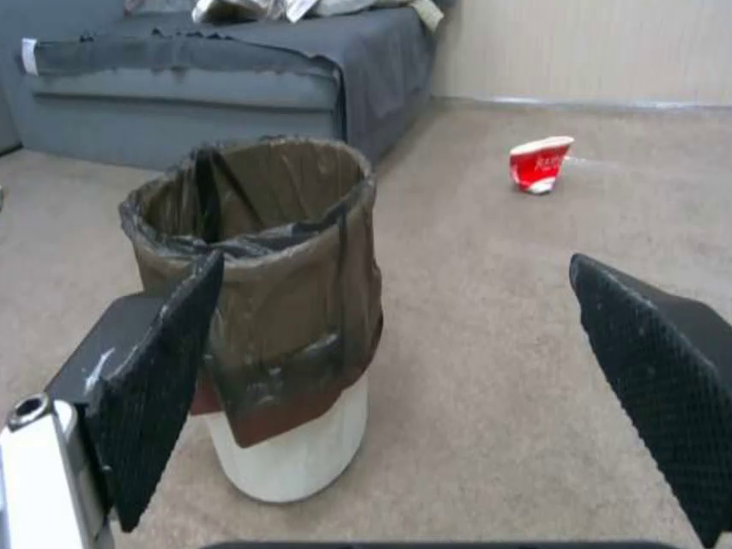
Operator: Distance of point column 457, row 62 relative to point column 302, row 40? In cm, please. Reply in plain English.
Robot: About 80.0 cm, straight-line.
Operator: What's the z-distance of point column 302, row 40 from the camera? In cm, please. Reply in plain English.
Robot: The depth is 93.1 cm.
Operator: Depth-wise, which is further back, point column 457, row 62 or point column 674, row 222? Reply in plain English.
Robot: The farther one is point column 457, row 62.
